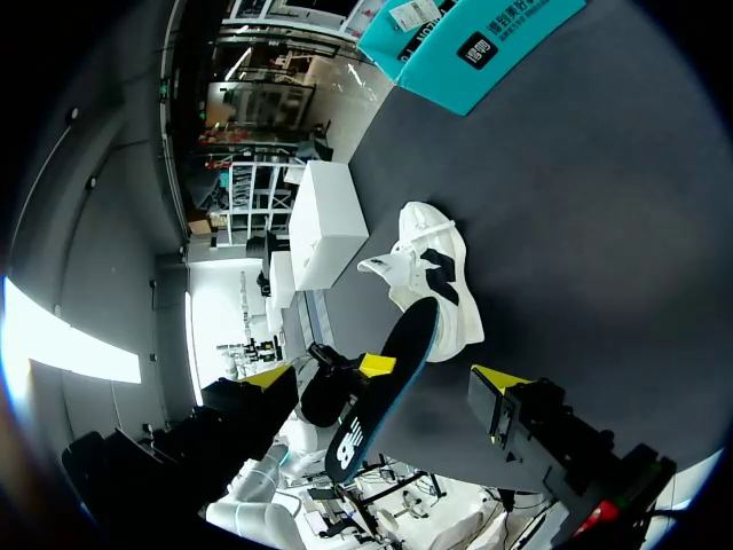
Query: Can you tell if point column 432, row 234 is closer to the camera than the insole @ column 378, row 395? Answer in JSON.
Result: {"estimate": false}
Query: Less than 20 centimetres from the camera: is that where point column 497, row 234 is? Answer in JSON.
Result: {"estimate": false}
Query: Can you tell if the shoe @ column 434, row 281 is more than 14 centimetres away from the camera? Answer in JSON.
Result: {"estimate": true}
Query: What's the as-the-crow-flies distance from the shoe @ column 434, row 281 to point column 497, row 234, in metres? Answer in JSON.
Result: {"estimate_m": 0.12}
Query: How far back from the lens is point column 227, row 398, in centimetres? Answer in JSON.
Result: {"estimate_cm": 6}
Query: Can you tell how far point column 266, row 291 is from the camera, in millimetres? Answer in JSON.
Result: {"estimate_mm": 3550}
